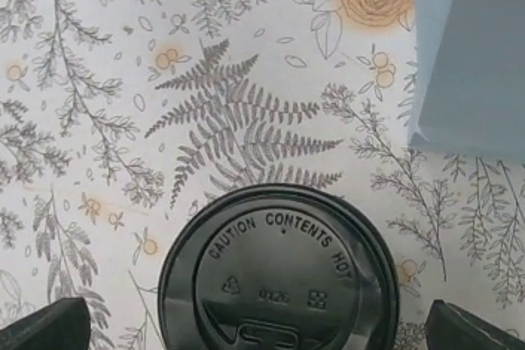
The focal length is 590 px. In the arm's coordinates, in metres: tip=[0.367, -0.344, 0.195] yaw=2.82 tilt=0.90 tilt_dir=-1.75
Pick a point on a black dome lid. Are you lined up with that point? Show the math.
Black dome lid: pixel (278, 300)
Going straight down, the gripper lands at: (286, 299)
Gap right in the image ~ -0.003 m
Gap up in the image ~ -0.001 m
Image right, in the arm's axes = (cos(yaw), sin(yaw)) = (cos(2.82), sin(2.82)) = (-0.949, 0.316)
Image up, in the arm's axes = (-sin(yaw), cos(yaw)) = (-0.316, -0.949)
Move = gap right * image right + gap up * image up = -0.003 * (-0.949, 0.316) + (-0.001) * (-0.316, -0.949) = (0.003, 0.000) m
Target = tip + move = (0.367, -0.344) + (0.003, 0.000) = (0.370, -0.344) m
Length of the move = sqrt(0.003**2 + 0.000**2) = 0.003 m
Lined up (within 0.02 m)? 0.003 < 0.02, so yes
